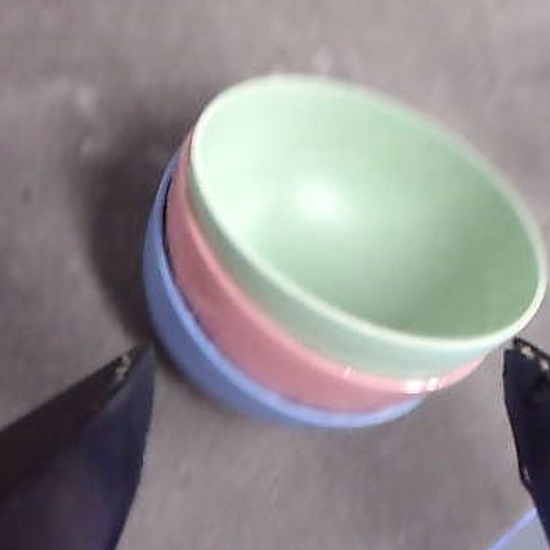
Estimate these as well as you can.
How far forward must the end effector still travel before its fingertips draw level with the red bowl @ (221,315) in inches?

4.8 inches.

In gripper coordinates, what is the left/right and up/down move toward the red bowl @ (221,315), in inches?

Left: 1.5 inches; down: 2.2 inches.

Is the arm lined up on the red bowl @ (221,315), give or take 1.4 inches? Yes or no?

No.

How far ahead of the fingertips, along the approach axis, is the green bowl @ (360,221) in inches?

9.6 inches.

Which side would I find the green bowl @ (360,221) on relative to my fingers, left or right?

Right.

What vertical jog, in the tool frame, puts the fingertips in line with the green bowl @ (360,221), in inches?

Down: 2.6 inches.

